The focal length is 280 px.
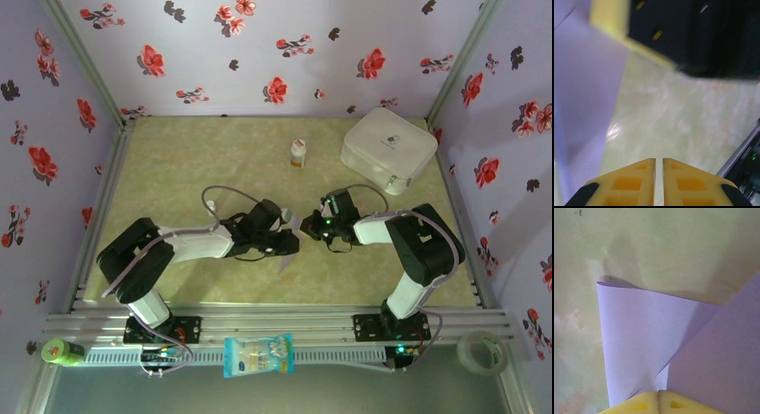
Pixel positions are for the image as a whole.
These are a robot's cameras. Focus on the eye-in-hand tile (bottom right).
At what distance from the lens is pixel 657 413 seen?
0.076 m

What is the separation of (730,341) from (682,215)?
0.034 m

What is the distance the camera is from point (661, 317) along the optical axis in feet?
0.278

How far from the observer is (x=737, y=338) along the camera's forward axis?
67mm

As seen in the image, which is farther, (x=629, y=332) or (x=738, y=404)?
(x=629, y=332)

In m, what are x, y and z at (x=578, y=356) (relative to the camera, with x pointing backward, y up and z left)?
(-0.141, -0.023, 0.040)

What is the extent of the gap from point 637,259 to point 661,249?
0.038 ft

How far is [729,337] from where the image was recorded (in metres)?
0.069

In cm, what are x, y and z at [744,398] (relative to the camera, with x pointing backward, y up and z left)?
(-7.0, -2.2, -2.2)

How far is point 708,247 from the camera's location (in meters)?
0.066

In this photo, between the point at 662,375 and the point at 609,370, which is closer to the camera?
the point at 662,375

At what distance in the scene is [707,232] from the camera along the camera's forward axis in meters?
0.065

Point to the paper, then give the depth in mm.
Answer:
(737, 352), 68 mm

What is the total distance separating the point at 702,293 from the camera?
71 mm

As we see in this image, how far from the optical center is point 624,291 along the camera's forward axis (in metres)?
0.094

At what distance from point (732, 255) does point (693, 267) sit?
12 mm

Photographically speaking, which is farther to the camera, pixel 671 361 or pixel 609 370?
pixel 609 370

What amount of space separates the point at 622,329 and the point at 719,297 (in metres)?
0.045
